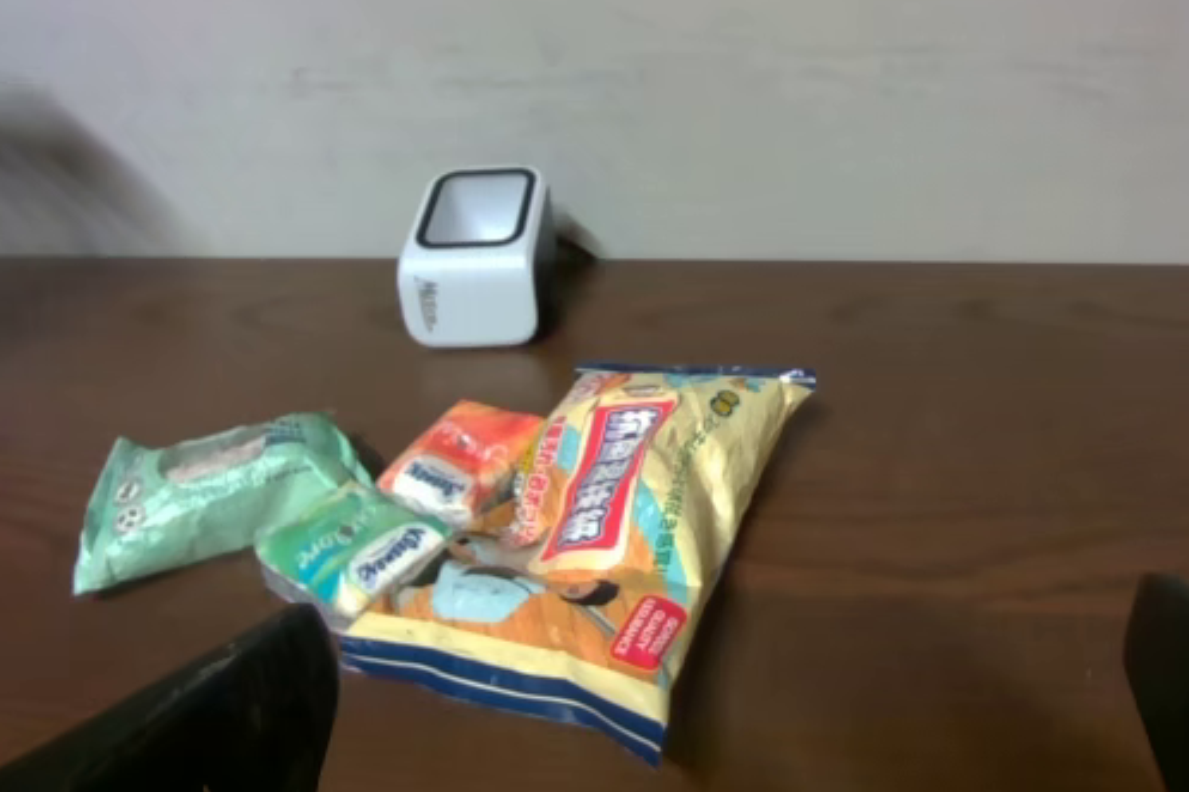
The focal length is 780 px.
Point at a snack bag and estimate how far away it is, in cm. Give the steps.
Location: (185, 498)
Opposite edges: (85, 521), (350, 446)
Apparent size = √((350 - 85)² + (521 - 446)²) = 275 px
Actual size ≈ 11.8 cm
Depth = focal length · actual size / apparent size = 780 · 11.8 / 275 = 33.5 cm
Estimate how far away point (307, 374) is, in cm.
49.7
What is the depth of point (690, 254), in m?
0.626
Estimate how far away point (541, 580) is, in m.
0.293
